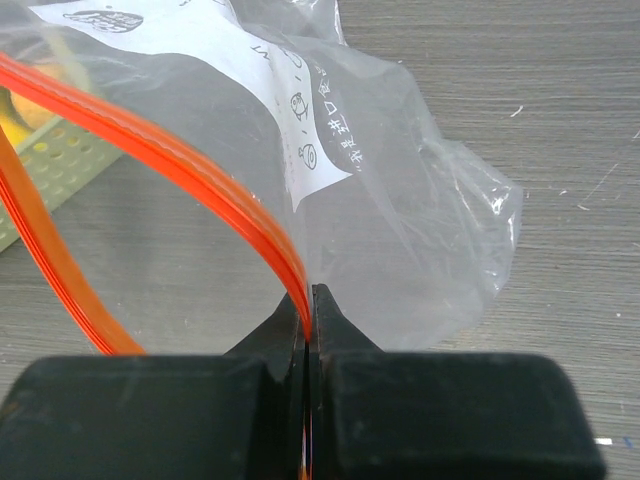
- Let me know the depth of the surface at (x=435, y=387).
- About 3.3 centimeters.
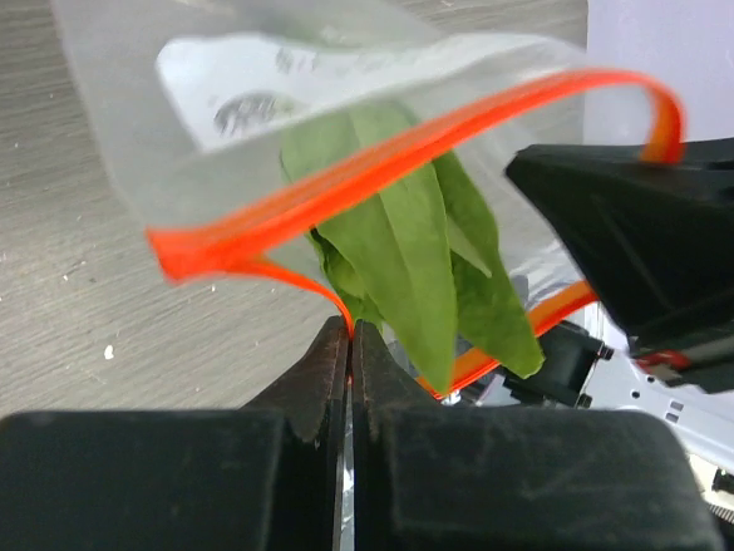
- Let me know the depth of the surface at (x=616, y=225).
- About 17.5 centimeters.
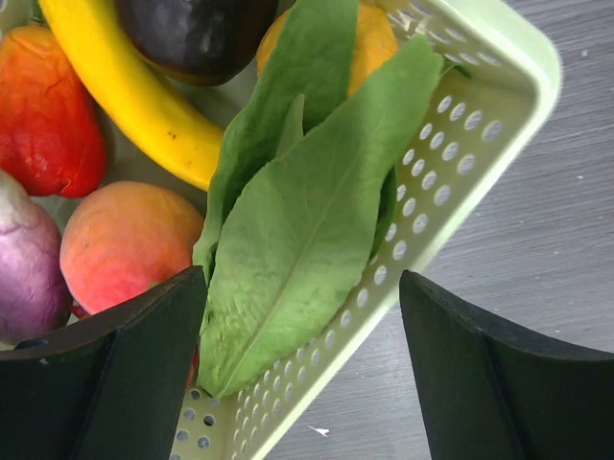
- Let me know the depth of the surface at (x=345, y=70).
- About 12.7 centimeters.
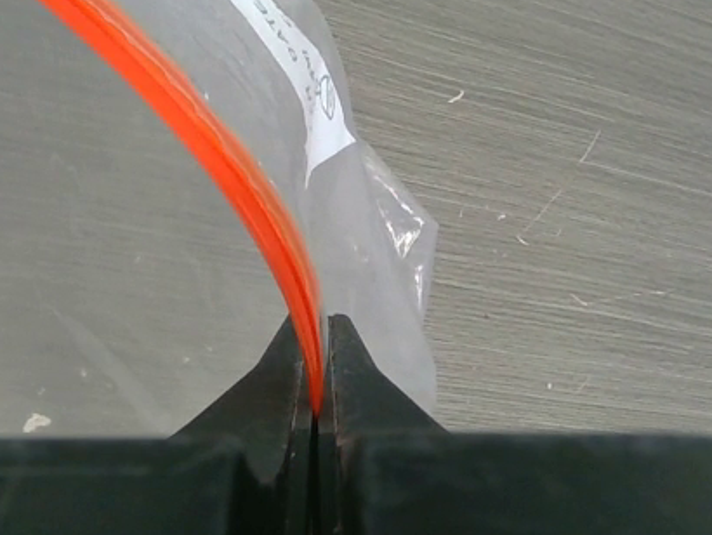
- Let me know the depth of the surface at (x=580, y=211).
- About 40.7 centimeters.
